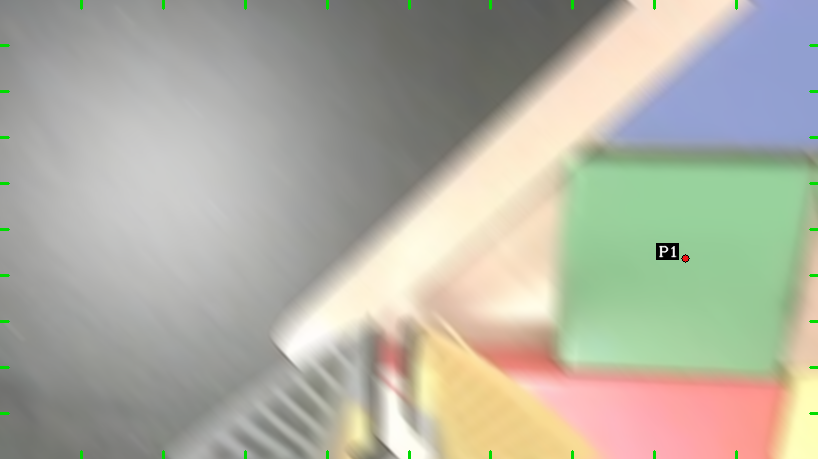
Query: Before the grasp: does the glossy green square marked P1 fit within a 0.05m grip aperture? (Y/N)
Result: Y
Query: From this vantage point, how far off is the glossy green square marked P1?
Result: approx. 0.119m
